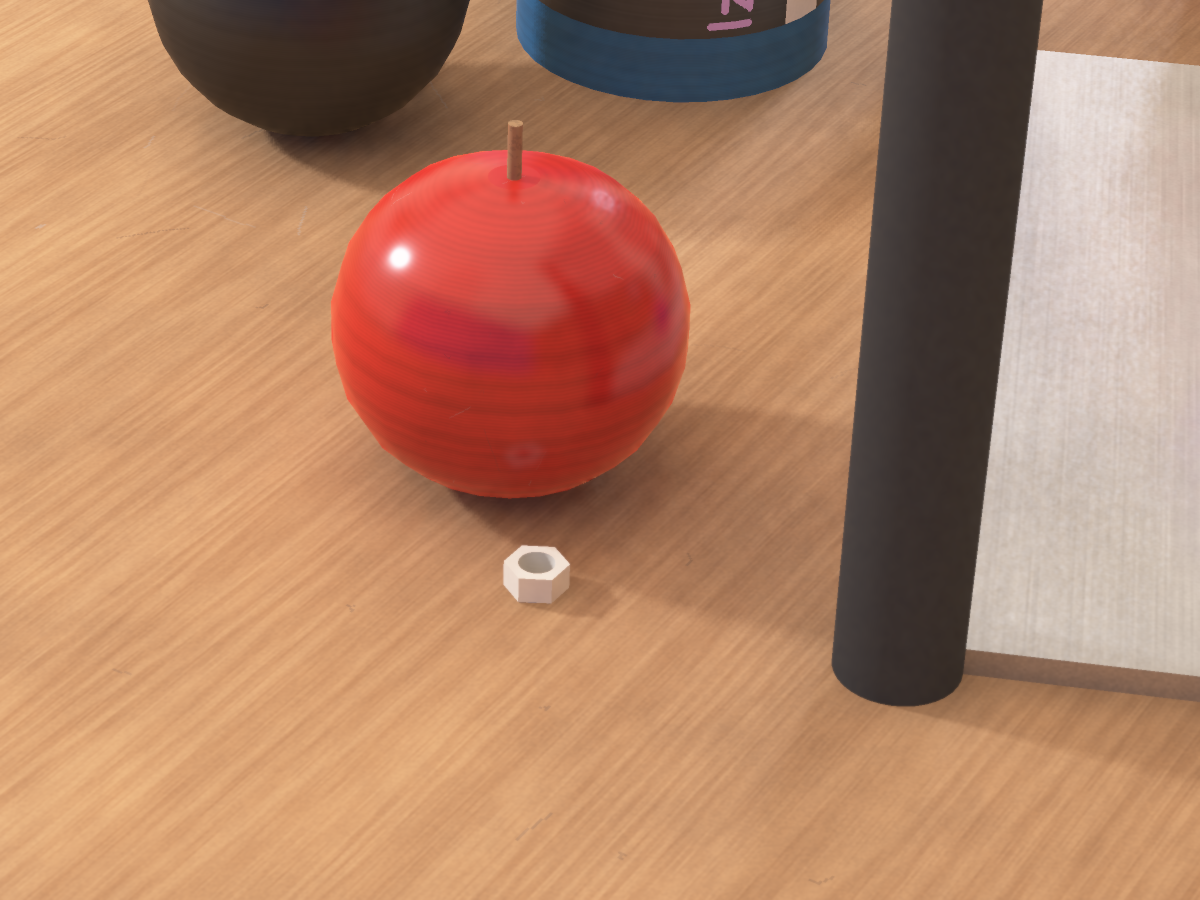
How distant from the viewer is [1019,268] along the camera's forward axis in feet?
2.084

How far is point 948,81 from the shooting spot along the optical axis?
1.524 ft

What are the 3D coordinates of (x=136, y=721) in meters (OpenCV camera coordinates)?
(-0.073, 0.043, 0.515)

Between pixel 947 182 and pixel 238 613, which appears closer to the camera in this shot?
pixel 947 182

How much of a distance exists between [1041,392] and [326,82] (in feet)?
0.518

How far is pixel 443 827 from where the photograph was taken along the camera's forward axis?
496mm

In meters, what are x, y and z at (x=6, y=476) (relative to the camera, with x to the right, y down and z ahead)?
(-0.104, 0.005, 0.572)

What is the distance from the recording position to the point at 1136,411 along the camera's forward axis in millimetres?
593

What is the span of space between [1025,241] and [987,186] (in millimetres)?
172

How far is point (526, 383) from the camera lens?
0.537 m

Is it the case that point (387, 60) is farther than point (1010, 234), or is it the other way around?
point (387, 60)

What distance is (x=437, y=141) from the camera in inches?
26.85

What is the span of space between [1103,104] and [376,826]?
0.278m

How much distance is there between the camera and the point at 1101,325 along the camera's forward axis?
618mm

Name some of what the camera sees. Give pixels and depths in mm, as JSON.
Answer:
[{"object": "nut", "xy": [536, 574], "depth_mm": 543}]

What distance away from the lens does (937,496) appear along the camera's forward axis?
0.503 meters

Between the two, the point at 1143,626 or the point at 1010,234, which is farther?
the point at 1143,626

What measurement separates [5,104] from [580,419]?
20.2 centimetres
